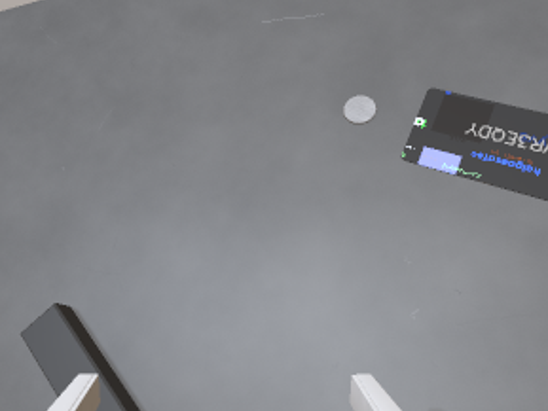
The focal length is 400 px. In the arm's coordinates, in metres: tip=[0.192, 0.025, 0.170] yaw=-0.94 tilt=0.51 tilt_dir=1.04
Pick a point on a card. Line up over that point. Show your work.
Card: pixel (492, 142)
Going straight down, the gripper lands at: (264, 379)
Error right in the picture ≈ 0.141 m
Error up in the picture ≈ 0.137 m
Picture right, in the arm's axes = (cos(yaw), sin(yaw)) = (cos(-0.94), sin(-0.94)) = (0.590, -0.808)
Picture up, in the arm's axes = (-sin(yaw), cos(yaw)) = (0.808, 0.590)
Move = error right × picture right + error up × picture up = 0.141 × (0.590, -0.808) + 0.137 × (0.808, 0.590) = (0.194, -0.033) m
New position = tip + move = (0.192, 0.025) + (0.194, -0.033) = (0.386, -0.008) m
Length of the move = √(0.194² + (-0.033)²) = 0.197 m
Lined up before the move (within 0.02 m)? 0.197 ≥ 0.02, so no
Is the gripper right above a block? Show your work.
Block: pixel (71, 357)
Going straight down, the gripper lands at: (264, 379)
Error right in the picture ≈ -0.114 m
Error up in the picture ≈ 0.013 m
Picture right, in the arm's axes = (cos(yaw), sin(yaw)) = (cos(-0.94), sin(-0.94)) = (0.590, -0.808)
Picture up, in the arm's axes = (-sin(yaw), cos(yaw)) = (0.808, 0.590)
Move = error right × picture right + error up × picture up = -0.114 × (0.590, -0.808) + 0.013 × (0.808, 0.590) = (-0.057, 0.100) m
New position = tip + move = (0.192, 0.025) + (-0.057, 0.100) = (0.135, 0.125) m
Length of the move = √((-0.057)² + 0.100²) = 0.115 m
Lined up (within 0.02 m)? 0.115 ≥ 0.02, so no
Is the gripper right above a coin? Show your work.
Coin: pixel (359, 110)
Going straight down, the gripper lands at: (264, 379)
Error right in the picture ≈ 0.067 m
Error up in the picture ≈ 0.169 m
Picture right, in the arm's axes = (cos(yaw), sin(yaw)) = (cos(-0.94), sin(-0.94)) = (0.590, -0.808)
Picture up, in the arm's axes = (-sin(yaw), cos(yaw)) = (0.808, 0.590)
Move = error right × picture right + error up × picture up = 0.067 × (0.590, -0.808) + 0.169 × (0.808, 0.590) = (0.176, 0.046) m
New position = tip + move = (0.192, 0.025) + (0.176, 0.046) = (0.368, 0.071) m
Length of the move = √(0.176² + 0.046²) = 0.182 m
Lined up (within 0.02 m)? 0.182 ≥ 0.02, so no
